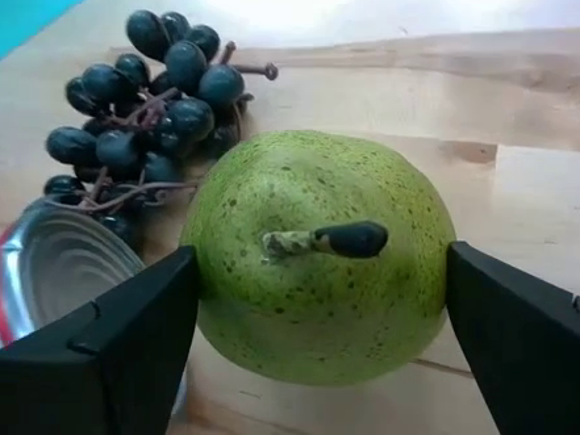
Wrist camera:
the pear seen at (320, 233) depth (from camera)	8 centimeters
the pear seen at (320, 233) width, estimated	6 centimeters
